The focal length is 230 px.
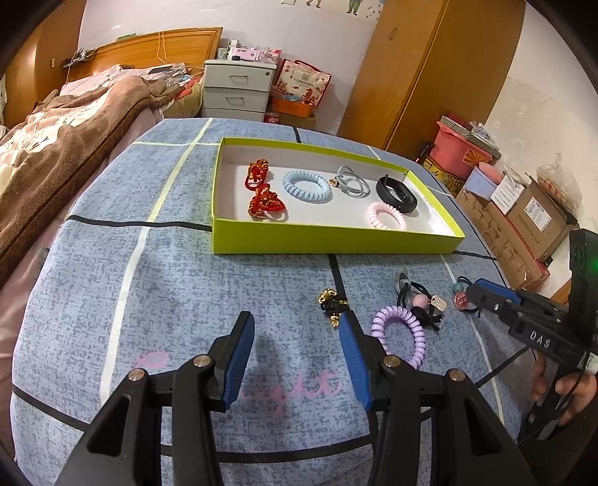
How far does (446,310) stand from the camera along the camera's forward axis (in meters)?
0.185

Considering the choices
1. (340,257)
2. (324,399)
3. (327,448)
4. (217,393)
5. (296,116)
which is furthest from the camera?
(296,116)

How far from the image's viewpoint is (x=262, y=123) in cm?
36.4

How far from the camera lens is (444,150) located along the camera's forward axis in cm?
85.4

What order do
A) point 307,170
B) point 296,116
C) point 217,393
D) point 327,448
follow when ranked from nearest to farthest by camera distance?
point 217,393 → point 327,448 → point 307,170 → point 296,116

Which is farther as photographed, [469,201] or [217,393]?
[469,201]

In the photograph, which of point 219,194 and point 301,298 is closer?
point 301,298

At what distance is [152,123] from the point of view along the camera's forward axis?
558 mm

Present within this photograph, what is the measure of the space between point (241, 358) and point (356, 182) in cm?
27.0

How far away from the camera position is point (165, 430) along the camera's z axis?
8.1 centimetres

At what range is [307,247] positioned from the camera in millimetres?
176

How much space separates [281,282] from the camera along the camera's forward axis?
0.535ft

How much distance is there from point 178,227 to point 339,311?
0.140m

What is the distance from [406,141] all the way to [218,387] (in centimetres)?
124.7

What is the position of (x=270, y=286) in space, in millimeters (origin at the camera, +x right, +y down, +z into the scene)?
(-17, 20, 158)

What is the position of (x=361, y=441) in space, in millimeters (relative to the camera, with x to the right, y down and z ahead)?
(39, 107, 98)

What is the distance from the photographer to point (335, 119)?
159.7 centimetres

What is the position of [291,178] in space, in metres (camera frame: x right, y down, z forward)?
(-0.004, -0.088, 0.246)

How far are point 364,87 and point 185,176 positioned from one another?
5.076ft

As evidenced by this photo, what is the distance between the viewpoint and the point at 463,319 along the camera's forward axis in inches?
7.26

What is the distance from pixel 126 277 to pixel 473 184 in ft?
3.959

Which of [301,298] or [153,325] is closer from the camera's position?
[153,325]

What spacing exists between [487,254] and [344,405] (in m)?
0.354
